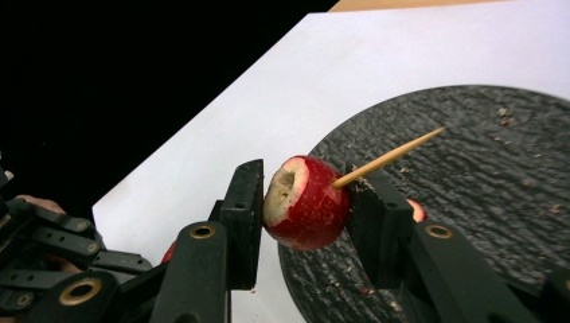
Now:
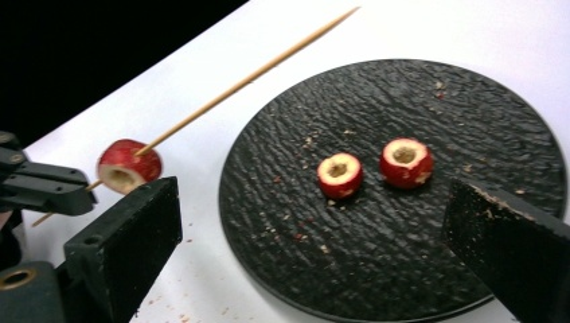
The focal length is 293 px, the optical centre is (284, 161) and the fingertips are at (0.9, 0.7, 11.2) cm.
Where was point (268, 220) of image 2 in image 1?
[330, 272]
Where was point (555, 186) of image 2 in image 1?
out of view
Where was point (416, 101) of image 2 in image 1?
[477, 131]
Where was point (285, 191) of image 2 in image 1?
[345, 239]
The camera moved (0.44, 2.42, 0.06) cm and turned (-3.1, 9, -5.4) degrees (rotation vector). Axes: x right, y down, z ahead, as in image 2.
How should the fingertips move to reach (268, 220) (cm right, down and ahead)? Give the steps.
In image 1: (330, 272)
Lens distortion: small
Without the rotation = (330, 272) rotated by (3.1, -9, 5.4) degrees = (274, 255)
Disparity in y = 255 − 220 = 35 px
Pixels from centre = 255 − 161 = 94 px
Depth = (focal length × move down − pixels from centre × move ahead) / disparity = (293 × 2.42 − 94 × 0.06) / 35 = (709.06 − 5.64) / 35 = 703.42 / 35 = 20.1 cm
Right of the camera = (x − centre x) × depth / focal length = (268 − 284) × 20.1 / 293 = -1.1 cm
Down from the camera = (y − centre y) × depth / focal length = (220 − 161) × 20.1 / 293 = 4.0 cm
From the fingertips = (right, down, depth) − fingertips = (-1.1, 4.0, 20.1) − (0.9, 0.7, 11.2) = (-2.0, 3.3, 8.9) cm
Is that point where the fingertips would close? no
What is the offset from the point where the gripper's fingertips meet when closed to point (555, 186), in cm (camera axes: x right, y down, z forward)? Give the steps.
In image 1: out of view, so can't triangulate
Depth ≈ 14.4 cm
Right of the camera ≈ 13.5 cm
Down from the camera ≈ 1.3 cm
From the fingertips = (right, down, depth) − fingertips = (13.5, 1.3, 14.4) − (0.9, 0.7, 11.2) = (12.6, 0.6, 3.2) cm
Is that point where the fingertips would close? no
